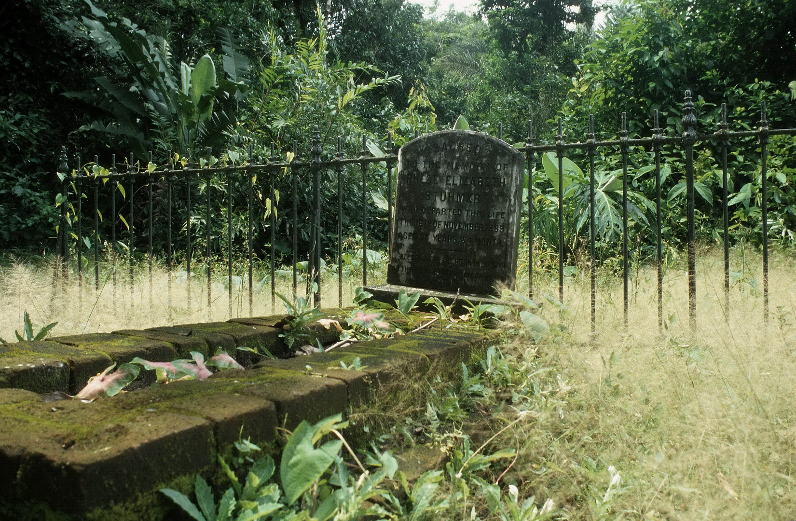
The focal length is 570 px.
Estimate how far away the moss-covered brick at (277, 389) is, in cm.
156.8
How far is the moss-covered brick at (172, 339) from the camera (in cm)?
217.0
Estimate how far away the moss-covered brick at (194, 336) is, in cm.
226.6
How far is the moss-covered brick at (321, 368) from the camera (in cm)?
178.8
